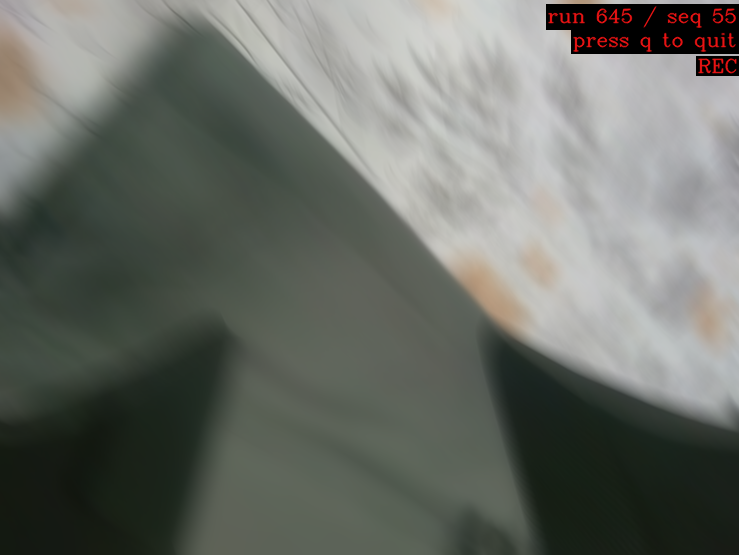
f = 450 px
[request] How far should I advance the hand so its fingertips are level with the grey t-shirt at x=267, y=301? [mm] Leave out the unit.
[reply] 50
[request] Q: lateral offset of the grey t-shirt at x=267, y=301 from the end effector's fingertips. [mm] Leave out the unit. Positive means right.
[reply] -44
